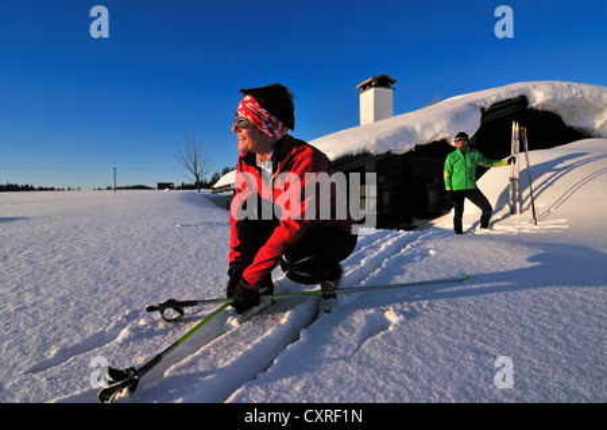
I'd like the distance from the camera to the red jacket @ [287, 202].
Around 1.27 m.
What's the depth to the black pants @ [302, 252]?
Around 1.40 m.
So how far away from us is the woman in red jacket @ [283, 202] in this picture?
Around 1.30 m.
